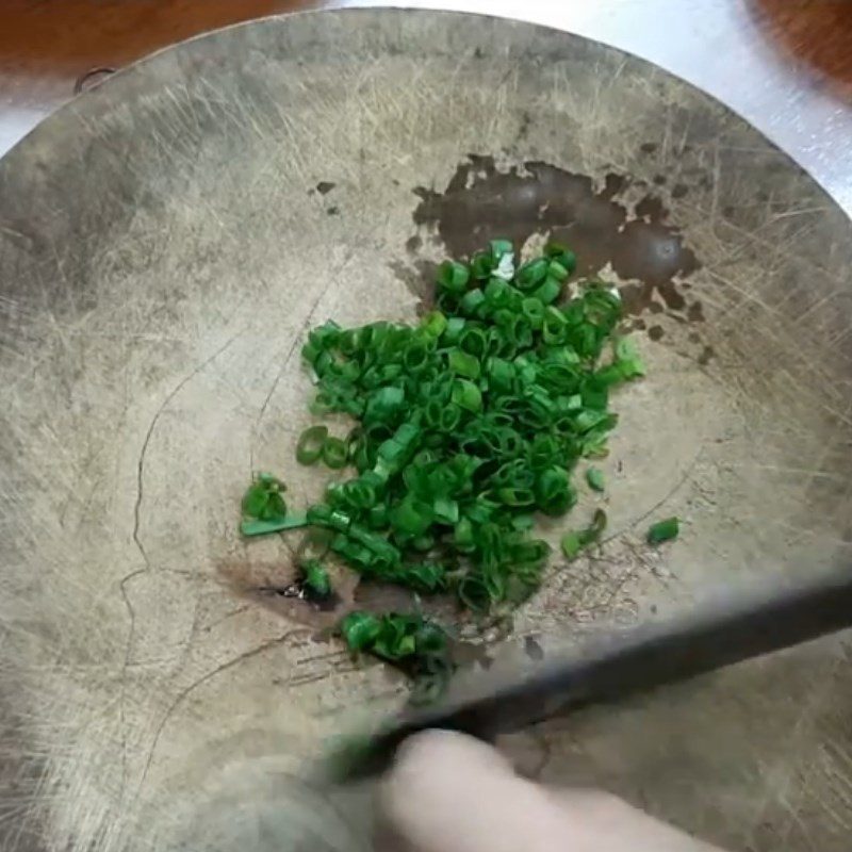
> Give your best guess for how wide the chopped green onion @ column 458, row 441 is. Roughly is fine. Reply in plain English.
The width across the chopped green onion @ column 458, row 441 works out to 141 millimeters.
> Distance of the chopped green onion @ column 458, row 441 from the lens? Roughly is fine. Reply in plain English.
As far as I can tell, the chopped green onion @ column 458, row 441 is 697 millimeters from the camera.
